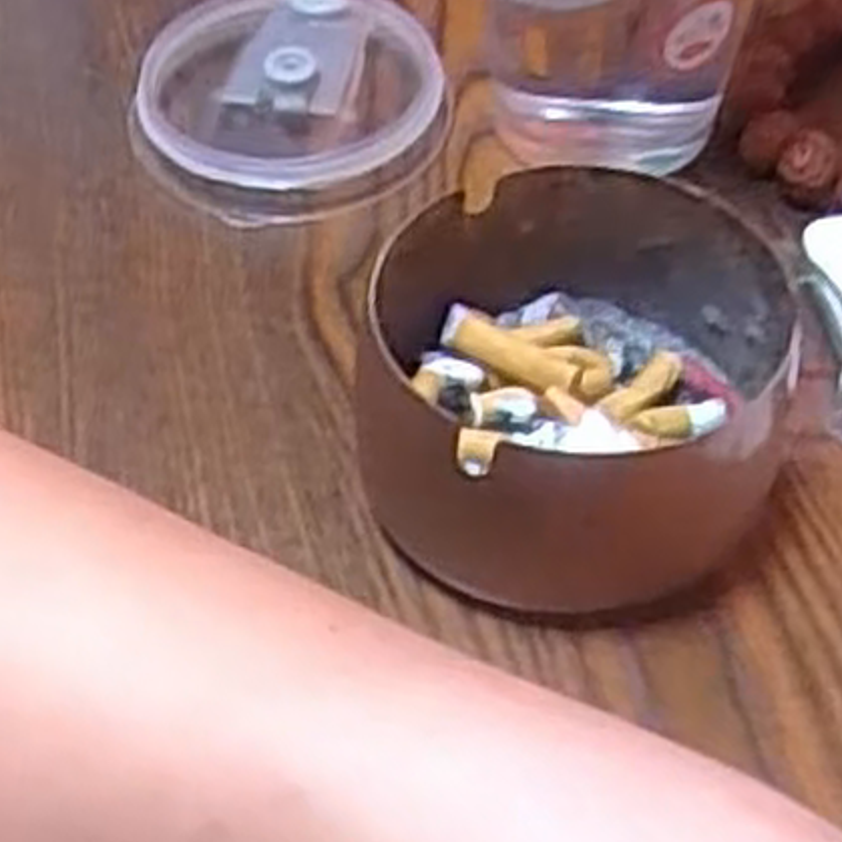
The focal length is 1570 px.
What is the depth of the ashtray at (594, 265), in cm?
32.7
